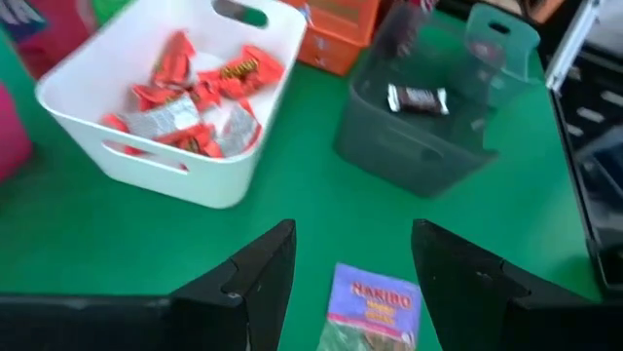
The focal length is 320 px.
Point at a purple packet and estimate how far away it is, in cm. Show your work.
Position in the image: (375, 305)
Endpoints: (331, 299), (418, 323)
Span in the image = √((418 - 331)² + (323 - 299)²) = 90 px
Actual span ≈ 7.1 cm
Distance from the camera = focal length × actual span / span in the image = 320 × 7.1 / 90 = 25.2 cm
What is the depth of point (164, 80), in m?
0.293
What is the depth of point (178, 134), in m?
0.262
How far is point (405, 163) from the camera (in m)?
0.285
